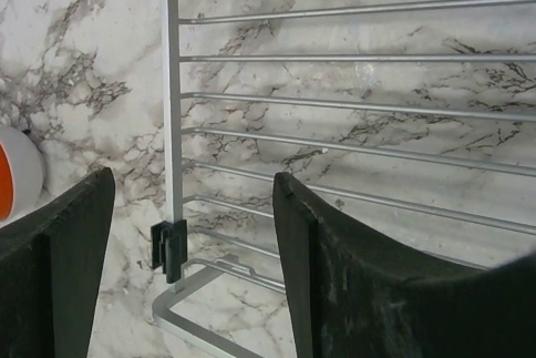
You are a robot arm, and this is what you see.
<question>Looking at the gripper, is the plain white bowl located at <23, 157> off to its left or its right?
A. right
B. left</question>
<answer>B</answer>
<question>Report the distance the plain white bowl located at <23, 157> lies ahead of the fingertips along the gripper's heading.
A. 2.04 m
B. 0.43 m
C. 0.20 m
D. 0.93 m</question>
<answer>C</answer>
